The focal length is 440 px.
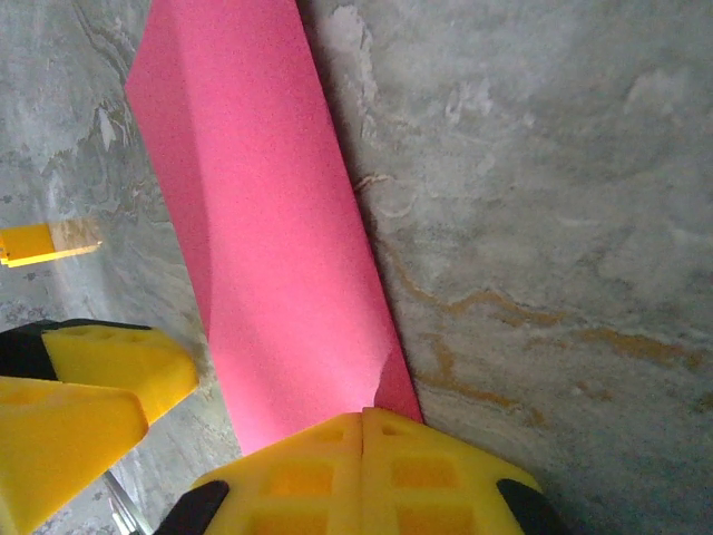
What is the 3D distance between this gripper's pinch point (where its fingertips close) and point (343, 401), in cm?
1.0

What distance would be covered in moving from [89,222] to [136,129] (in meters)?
0.138

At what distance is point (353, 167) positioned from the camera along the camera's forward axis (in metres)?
0.080

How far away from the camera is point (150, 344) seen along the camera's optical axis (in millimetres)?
171

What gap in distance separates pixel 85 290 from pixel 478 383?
375 mm

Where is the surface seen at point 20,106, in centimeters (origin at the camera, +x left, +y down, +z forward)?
(29.7, -14.2, 38.0)

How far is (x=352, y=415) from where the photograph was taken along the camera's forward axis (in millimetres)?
87

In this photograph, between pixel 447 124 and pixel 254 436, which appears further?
pixel 254 436

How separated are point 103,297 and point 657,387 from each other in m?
0.329

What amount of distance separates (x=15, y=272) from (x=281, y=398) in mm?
671

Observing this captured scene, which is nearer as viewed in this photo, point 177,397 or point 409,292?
point 409,292

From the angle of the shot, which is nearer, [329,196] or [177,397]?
[329,196]

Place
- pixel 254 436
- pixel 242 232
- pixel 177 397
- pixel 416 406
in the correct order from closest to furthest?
pixel 416 406 < pixel 242 232 < pixel 254 436 < pixel 177 397

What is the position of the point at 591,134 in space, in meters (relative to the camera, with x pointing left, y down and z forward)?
(-0.027, -0.015, 0.049)

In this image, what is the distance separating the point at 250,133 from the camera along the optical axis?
0.102m

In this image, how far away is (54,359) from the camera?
0.169 meters

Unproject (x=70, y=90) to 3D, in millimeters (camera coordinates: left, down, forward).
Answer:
(153, -94, 229)

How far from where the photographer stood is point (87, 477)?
0.385 feet

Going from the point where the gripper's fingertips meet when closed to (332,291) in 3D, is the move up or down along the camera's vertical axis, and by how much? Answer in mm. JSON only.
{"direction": "up", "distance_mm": 30}

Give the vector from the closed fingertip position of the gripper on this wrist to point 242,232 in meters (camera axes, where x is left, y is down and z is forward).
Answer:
(0.032, -0.045, 0.024)

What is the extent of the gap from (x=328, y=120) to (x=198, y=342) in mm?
120

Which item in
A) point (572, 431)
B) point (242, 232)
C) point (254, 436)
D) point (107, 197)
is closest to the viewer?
point (572, 431)

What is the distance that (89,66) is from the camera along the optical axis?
19.2 cm

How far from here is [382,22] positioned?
2.65 inches

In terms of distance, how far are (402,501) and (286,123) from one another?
0.072 meters

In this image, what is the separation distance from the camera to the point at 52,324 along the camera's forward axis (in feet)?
0.596

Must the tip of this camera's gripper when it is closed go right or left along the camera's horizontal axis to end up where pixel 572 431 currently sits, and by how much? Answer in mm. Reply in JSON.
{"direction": "right", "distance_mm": 29}
